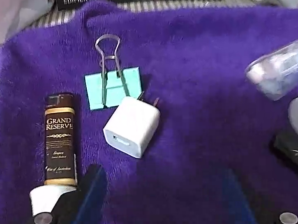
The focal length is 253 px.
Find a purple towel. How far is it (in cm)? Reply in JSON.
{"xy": [202, 74], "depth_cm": 21.5}
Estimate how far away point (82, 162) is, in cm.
16.2
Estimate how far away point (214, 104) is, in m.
0.198
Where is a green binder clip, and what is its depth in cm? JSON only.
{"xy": [112, 84], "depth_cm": 18.3}
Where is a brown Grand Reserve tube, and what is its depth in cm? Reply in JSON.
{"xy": [60, 141], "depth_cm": 16.0}
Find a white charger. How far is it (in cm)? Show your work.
Location: (132, 125)
Opposite edges: (118, 150), (144, 102)
Apparent size = √((144 − 118)² + (150 − 102)²) = 55 px
Physical size ≈ 3.6 cm
Distance from the camera = focal length × physical size ÷ apparent size = 253 × 3.6 ÷ 55 = 16.6 cm
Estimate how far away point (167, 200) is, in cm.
15.3
